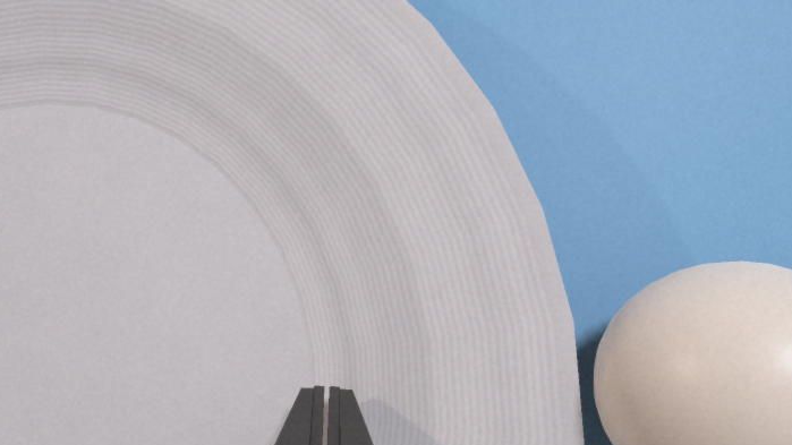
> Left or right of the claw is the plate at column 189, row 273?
left
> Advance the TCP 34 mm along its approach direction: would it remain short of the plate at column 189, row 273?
No
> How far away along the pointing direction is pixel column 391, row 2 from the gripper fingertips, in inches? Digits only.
1.1
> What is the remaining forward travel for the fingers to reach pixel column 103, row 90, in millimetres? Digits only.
44
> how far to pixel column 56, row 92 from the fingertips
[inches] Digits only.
3.9
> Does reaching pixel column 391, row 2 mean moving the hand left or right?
right
